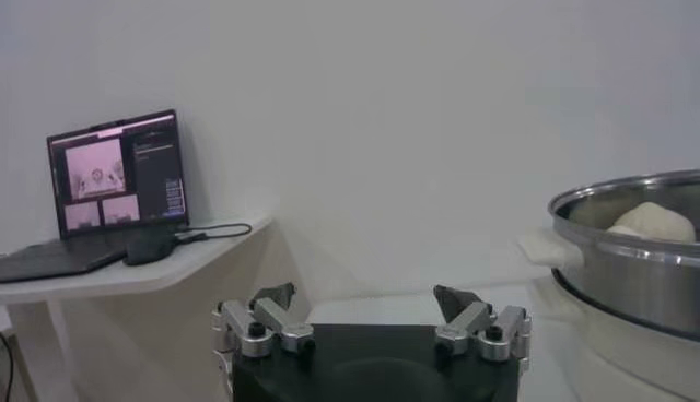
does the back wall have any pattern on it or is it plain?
It's plain, with no pattern on it.
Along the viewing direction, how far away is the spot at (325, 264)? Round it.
78 centimetres
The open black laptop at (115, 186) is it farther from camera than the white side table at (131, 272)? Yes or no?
Yes
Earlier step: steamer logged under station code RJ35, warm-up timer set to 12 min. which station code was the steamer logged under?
It was logged under station code RJ35.
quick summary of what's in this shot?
A black flat part with silver metal linkages sits at the bottom edge, with an open laptop on a white table at left and a metal and white pot holding a pale rounded item at right, against a plain wall.
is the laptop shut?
No, it's open with the screen on.
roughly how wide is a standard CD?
A standard CD is about 12 cm across.
